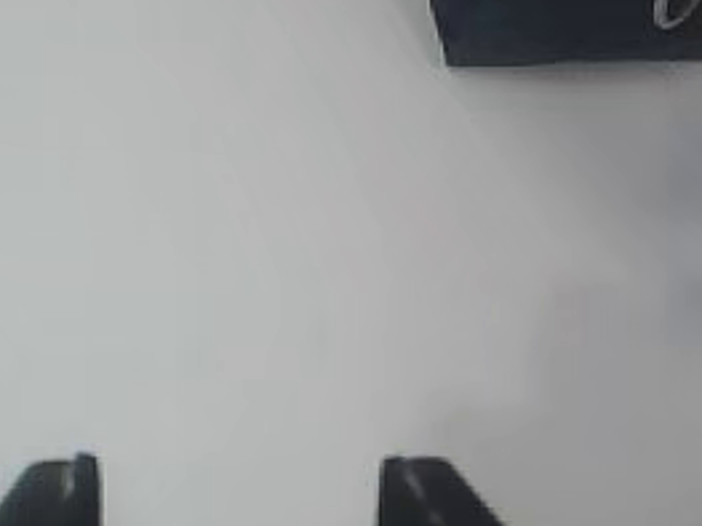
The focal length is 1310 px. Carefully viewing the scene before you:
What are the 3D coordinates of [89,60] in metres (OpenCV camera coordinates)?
(-0.082, -0.064, 0.405)

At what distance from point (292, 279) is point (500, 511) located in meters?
0.085

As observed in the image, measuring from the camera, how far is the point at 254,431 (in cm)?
33.6

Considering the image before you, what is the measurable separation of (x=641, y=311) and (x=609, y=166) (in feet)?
0.162

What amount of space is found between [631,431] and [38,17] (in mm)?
221

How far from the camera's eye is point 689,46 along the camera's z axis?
38.7 centimetres

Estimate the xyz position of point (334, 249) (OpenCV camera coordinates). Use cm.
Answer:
(-0.5, -0.4, 36.9)

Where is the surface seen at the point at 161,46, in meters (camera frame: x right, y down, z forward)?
(-0.060, -0.068, 0.408)

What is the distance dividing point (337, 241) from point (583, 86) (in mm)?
93

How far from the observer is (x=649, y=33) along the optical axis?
14.88 inches

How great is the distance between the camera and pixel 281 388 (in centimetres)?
34.3

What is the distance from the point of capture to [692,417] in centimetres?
33.9

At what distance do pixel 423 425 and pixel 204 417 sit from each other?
0.056 meters

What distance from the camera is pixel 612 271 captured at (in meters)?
0.365

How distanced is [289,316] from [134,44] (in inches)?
4.39

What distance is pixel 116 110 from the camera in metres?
0.395

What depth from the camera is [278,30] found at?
413mm

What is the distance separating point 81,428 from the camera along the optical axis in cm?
33.6
